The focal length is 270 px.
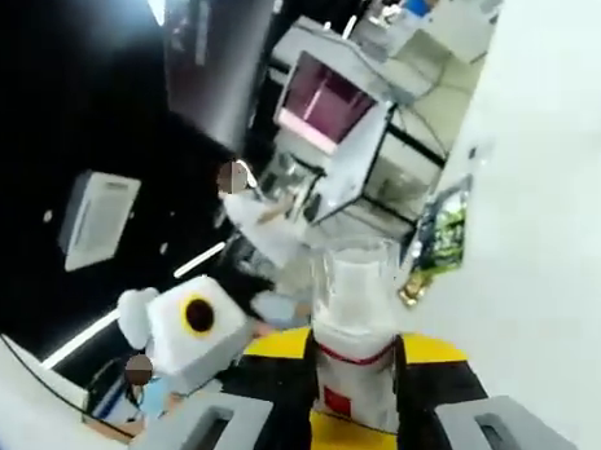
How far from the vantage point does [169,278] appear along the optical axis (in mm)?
4194

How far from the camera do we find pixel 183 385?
5.47 inches

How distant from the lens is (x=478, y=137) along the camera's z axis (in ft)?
1.241

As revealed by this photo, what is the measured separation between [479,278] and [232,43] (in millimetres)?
657

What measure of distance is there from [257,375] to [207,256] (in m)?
4.539

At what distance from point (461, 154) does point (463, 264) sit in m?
0.225

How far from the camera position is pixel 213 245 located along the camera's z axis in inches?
169.83

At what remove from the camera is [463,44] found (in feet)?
6.225

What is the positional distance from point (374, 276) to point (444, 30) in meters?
2.897

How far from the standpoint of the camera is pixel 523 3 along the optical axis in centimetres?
33.0

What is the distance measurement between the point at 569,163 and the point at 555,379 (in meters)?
0.218

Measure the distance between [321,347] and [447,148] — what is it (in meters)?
2.330

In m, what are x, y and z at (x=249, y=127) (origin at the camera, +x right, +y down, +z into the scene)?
(-0.163, -0.292, 0.789)

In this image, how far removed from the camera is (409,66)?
9.117 ft

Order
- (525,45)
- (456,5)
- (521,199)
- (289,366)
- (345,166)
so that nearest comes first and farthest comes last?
(289,366), (521,199), (525,45), (345,166), (456,5)

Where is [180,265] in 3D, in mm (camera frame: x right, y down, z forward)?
(-2025, 692, 4261)

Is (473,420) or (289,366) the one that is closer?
(473,420)

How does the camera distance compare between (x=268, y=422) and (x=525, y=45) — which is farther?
(x=525, y=45)

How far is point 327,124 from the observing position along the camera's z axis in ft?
2.398

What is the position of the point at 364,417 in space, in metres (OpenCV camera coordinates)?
(0.023, 0.084, 0.095)

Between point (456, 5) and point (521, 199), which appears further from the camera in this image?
point (456, 5)

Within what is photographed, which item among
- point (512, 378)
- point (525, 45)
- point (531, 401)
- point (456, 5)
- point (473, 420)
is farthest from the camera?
point (456, 5)

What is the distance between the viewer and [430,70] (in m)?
2.741
